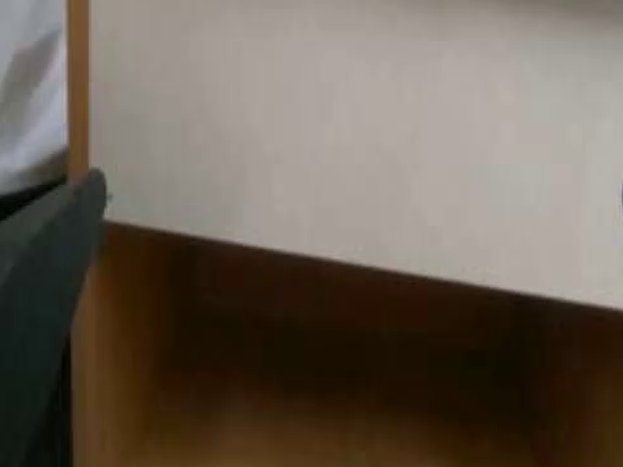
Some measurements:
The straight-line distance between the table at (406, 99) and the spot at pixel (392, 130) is 1.5cm.
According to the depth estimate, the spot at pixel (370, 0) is 32.0cm from the camera.
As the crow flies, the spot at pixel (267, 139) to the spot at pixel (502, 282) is 15.2cm.
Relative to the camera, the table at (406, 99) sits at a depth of 33.8cm.
